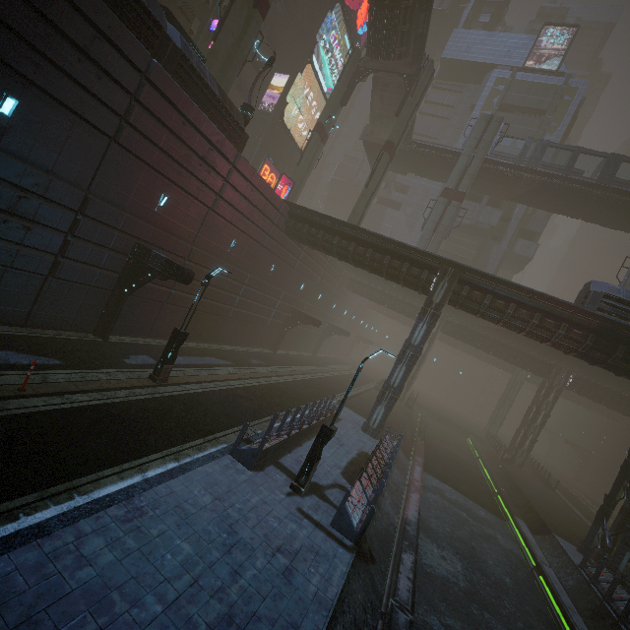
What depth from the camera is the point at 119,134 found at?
1257 centimetres

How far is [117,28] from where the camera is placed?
36.3 ft

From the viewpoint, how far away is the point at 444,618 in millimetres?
9953

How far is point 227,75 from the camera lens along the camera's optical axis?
2014 cm

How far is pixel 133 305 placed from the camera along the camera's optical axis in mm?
16641

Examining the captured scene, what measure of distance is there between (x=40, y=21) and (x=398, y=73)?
28821 mm

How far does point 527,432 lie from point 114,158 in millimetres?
42233

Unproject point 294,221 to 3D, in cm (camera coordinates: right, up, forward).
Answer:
(-155, 713, 2416)

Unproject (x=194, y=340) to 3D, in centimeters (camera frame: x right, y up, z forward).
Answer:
(-839, -175, 2191)

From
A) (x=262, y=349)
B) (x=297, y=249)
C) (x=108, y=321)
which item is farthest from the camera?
(x=262, y=349)

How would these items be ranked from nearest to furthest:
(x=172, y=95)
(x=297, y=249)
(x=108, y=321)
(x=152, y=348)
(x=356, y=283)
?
(x=172, y=95)
(x=108, y=321)
(x=152, y=348)
(x=297, y=249)
(x=356, y=283)

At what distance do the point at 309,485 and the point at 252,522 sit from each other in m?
3.04

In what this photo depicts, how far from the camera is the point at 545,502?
25594 millimetres

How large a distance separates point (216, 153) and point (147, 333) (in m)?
10.7

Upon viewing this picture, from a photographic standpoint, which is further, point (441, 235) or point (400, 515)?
point (441, 235)

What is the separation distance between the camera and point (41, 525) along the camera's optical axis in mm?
5891

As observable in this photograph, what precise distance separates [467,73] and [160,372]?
63.0 meters

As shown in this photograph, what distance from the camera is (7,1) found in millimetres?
8820

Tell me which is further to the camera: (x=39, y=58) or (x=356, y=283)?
(x=356, y=283)

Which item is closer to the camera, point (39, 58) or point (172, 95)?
point (39, 58)

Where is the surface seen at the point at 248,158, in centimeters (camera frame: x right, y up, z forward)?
(-700, 1644, 3319)

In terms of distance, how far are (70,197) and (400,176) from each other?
159ft

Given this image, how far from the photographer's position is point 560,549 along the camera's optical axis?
17.7 m
